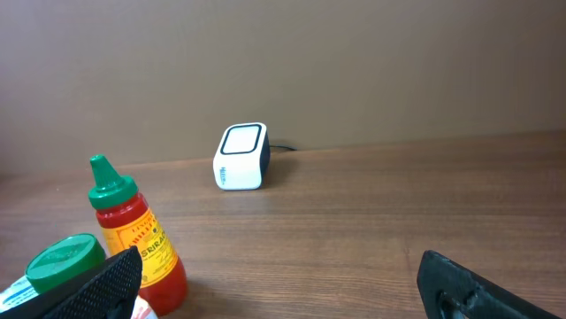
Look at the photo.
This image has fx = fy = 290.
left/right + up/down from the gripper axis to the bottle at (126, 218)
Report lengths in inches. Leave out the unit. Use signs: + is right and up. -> (-5.6, -3.4)
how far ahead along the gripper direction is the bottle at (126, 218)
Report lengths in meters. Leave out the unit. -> 0.142
